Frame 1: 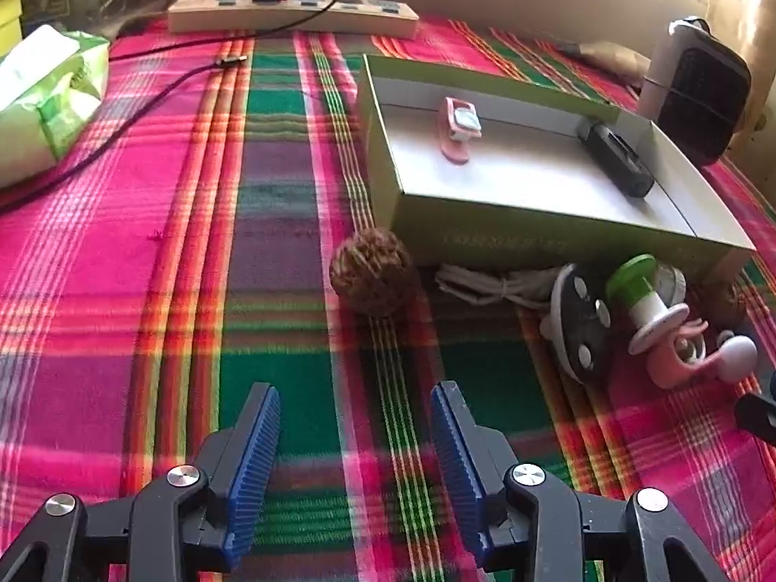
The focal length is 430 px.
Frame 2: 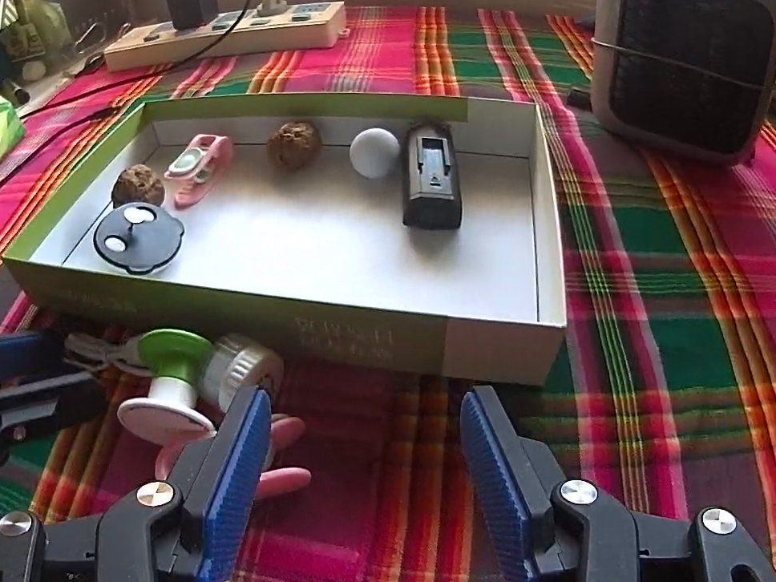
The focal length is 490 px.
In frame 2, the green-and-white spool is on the left.
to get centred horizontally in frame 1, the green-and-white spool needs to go left.
